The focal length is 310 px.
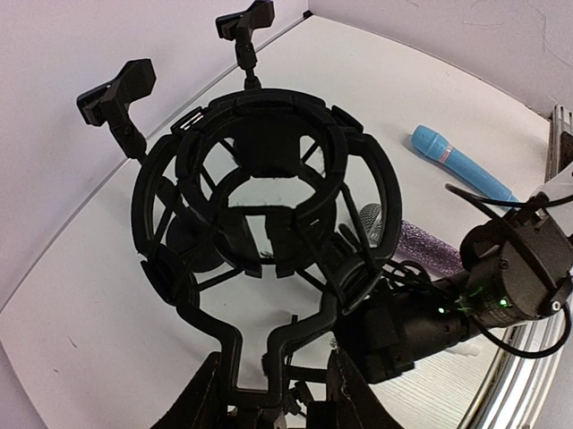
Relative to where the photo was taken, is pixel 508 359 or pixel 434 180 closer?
pixel 508 359

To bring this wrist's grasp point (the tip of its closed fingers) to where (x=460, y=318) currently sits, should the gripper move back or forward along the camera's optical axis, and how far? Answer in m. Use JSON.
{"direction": "forward", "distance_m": 0.090}

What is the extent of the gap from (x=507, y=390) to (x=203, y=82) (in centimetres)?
80.7

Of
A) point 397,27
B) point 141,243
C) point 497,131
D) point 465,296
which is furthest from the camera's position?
point 397,27

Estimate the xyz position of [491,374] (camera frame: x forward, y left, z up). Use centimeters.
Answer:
(30.6, -29.6, -22.9)

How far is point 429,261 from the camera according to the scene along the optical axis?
0.376m

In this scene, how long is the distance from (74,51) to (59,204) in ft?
0.928

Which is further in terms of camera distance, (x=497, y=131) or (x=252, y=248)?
(x=497, y=131)

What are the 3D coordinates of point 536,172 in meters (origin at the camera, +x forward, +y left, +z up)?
(0.451, -0.513, 0.074)

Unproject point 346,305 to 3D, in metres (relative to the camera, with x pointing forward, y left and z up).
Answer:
(0.085, -0.020, -0.028)

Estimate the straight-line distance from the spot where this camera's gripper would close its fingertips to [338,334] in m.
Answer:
0.123

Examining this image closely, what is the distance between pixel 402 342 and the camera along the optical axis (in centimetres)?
16.6

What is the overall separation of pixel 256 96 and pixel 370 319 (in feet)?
0.486

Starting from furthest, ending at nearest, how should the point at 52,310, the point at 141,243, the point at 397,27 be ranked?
the point at 397,27
the point at 52,310
the point at 141,243

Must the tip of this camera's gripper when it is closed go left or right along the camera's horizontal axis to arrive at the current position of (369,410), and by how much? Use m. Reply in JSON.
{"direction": "right", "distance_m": 0.022}

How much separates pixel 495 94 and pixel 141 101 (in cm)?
78.5

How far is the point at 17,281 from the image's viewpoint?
0.440 metres

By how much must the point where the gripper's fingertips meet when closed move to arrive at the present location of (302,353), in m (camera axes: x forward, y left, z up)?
(0.264, -0.031, -0.130)

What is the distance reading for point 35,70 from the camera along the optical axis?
1.059ft

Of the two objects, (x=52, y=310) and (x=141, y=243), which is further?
(x=52, y=310)

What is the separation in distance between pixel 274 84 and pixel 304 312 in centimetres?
45.8

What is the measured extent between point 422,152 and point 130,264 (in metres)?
0.515

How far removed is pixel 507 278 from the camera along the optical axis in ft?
0.422

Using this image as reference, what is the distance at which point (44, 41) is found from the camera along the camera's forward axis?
310 mm

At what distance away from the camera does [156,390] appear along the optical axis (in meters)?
0.343

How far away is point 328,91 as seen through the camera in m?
0.583

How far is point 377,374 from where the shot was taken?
16.2 cm
